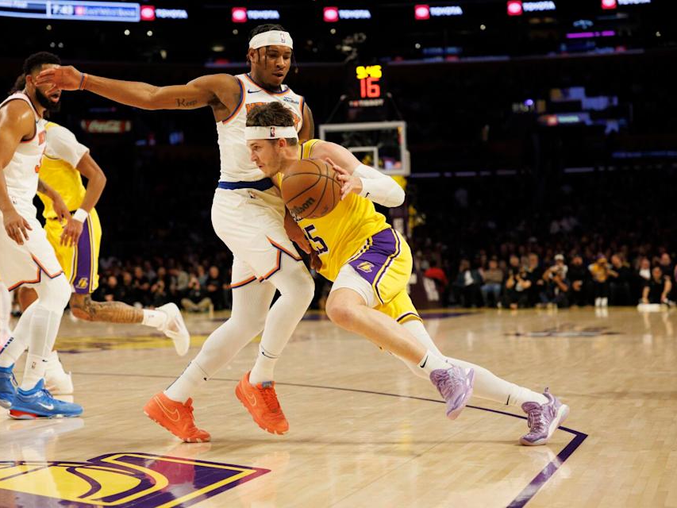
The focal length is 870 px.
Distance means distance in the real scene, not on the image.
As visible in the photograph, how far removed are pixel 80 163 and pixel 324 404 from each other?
8.36 feet

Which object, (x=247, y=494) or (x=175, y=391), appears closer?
(x=247, y=494)

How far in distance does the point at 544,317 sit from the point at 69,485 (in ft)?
37.8

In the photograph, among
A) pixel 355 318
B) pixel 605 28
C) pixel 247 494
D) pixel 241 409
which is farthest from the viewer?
pixel 605 28

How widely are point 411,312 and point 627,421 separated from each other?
1402mm

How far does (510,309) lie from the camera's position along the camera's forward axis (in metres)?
16.5

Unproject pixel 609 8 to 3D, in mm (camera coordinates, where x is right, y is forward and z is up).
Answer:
(8013, 25789, 7274)

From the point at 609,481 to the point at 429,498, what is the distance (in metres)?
0.72

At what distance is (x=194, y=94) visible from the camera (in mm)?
4214

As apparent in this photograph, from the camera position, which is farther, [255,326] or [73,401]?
[73,401]

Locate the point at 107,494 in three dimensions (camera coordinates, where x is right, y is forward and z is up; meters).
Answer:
(-0.84, 3.15, -0.88)

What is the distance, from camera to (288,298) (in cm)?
424

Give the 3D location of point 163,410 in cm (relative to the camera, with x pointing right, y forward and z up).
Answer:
(-86, 428, -78)

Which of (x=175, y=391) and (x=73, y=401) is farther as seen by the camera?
(x=73, y=401)

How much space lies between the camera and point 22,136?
514cm

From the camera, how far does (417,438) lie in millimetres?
4243

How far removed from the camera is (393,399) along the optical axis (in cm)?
556

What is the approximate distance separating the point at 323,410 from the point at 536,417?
1.55 metres

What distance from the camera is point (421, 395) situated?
5679 mm

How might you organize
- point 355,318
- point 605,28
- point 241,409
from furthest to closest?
point 605,28 → point 241,409 → point 355,318

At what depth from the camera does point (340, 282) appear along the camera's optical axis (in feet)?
13.2

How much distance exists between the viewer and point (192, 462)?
148 inches

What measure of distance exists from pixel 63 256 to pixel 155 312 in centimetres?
80
